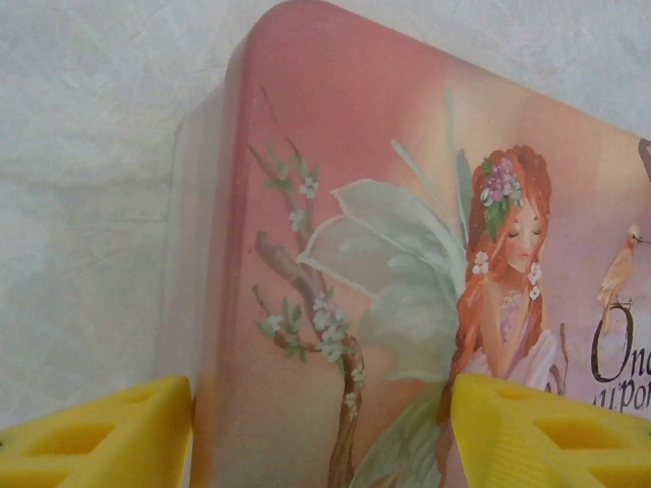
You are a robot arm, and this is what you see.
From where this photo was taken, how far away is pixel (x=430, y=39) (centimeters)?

19 cm

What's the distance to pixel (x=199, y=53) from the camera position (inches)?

6 in

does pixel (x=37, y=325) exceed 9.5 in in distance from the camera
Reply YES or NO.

NO

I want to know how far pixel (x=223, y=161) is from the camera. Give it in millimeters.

73 mm

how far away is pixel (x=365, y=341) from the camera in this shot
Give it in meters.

0.08 m

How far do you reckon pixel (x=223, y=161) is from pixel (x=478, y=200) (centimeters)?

6 cm

